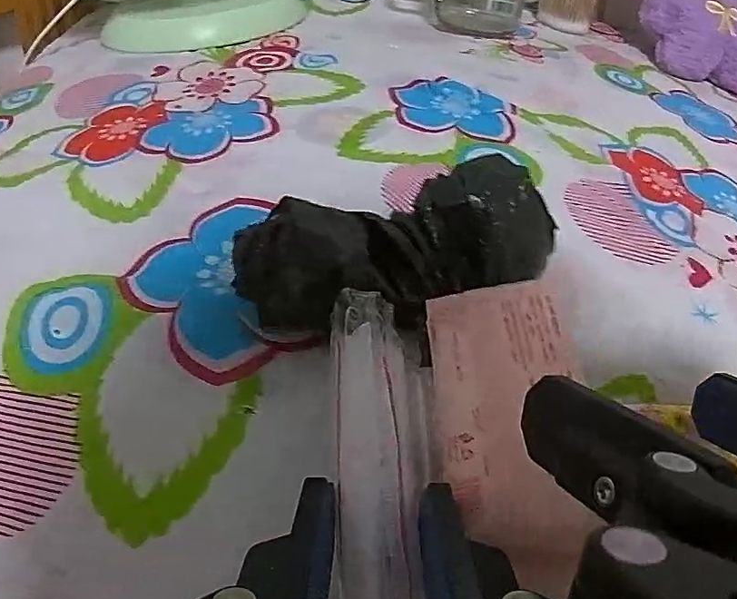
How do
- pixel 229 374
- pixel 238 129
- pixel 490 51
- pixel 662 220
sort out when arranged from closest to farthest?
1. pixel 229 374
2. pixel 662 220
3. pixel 238 129
4. pixel 490 51

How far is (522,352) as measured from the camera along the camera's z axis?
0.449ft

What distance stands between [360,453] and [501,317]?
0.178ft

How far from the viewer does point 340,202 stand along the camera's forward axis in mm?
232

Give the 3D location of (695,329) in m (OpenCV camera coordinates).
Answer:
(0.129, 0.009, 0.193)

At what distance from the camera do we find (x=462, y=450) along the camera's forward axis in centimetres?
11.7

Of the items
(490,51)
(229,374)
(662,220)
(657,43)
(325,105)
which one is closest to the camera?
(229,374)

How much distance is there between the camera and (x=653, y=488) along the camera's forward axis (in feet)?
0.219

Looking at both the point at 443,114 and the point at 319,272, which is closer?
the point at 319,272

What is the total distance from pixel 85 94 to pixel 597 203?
309 millimetres

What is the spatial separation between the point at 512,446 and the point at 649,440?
0.040m

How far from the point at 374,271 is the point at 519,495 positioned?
0.264 feet

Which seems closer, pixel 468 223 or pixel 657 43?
pixel 468 223

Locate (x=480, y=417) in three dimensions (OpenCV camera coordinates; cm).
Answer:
(2.5, 2.6, 12.3)

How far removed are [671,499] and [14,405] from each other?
177 mm

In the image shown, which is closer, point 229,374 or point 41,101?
point 229,374

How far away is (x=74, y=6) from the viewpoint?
17.64 inches

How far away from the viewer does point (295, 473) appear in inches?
5.67

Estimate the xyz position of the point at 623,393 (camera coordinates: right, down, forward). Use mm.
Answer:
(84, 30, 170)

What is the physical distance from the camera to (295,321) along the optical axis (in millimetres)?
168

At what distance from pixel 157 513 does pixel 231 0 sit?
15.76 inches

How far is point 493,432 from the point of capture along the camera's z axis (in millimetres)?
119

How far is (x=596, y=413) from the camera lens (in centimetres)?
9.3
